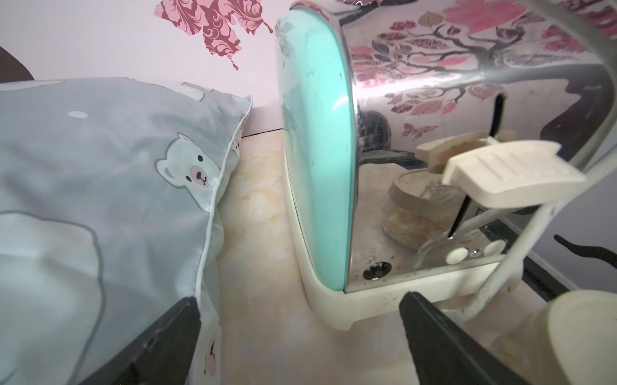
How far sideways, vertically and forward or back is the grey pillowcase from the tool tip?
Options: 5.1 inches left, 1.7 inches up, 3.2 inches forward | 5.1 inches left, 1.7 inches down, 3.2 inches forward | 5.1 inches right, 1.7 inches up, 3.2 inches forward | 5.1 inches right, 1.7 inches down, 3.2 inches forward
5.1 inches left, 1.7 inches up, 3.2 inches forward
